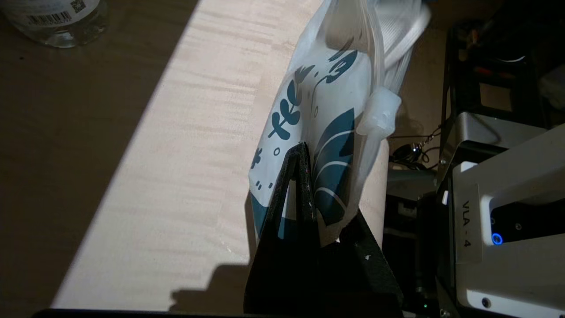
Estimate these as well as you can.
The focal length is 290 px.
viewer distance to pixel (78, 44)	0.23 m
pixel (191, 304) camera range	0.18 m
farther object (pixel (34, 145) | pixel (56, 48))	pixel (56, 48)
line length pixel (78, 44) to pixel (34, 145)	0.09 m
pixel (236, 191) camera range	0.21 m
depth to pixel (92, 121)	0.21 m
